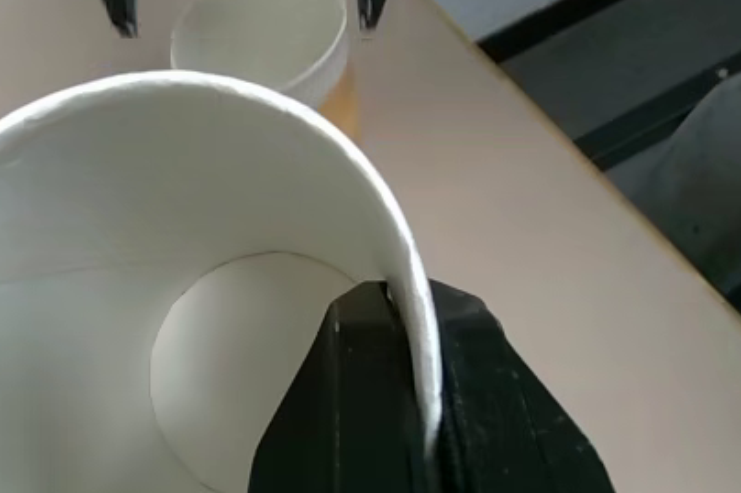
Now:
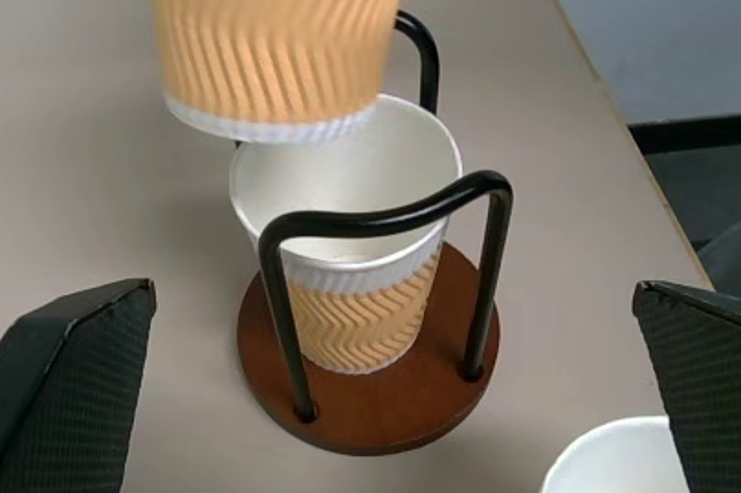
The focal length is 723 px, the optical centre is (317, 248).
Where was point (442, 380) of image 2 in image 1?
hidden
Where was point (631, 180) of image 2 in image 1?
[573, 174]
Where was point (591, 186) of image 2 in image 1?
[536, 196]
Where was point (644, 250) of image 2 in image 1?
[614, 249]
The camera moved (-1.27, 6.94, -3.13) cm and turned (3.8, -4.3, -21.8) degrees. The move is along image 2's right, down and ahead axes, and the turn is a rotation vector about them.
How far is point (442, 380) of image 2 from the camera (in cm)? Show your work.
In image 1: hidden, so can't triangulate
Depth ≈ 28.0 cm
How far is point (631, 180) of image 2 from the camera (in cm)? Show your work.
In image 1: (573, 174)
Lens distortion: small
Without the rotation = (573, 174) rotated by (-3.8, 4.3, 21.8) degrees = (635, 333)
Parallax in y = 333 - 180 = 153 px
Pixels from centre = 333 - 248 = 85 px
Depth = (focal length * move down - pixels from centre * move ahead) / parallax = (723 * 6.94 - 85 * (-3.13)) / 153 = (5017.62 - (-266.05)) / 153 = 5283.67 / 153 = 34.5 cm
